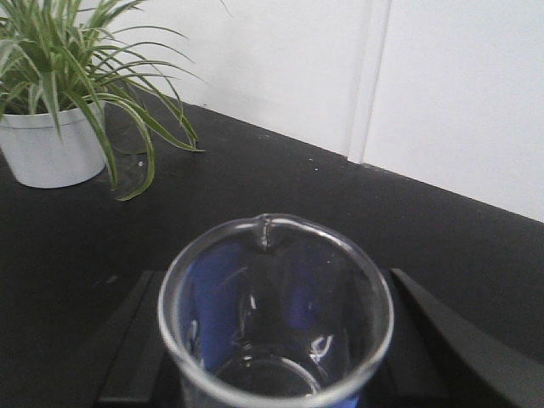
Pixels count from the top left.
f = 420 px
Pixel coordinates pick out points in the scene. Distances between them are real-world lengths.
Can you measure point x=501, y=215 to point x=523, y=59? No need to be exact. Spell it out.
Twenty-three centimetres

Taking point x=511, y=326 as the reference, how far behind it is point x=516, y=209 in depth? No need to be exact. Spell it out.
Twenty centimetres

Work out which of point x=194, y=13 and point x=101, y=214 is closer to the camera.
Point x=101, y=214

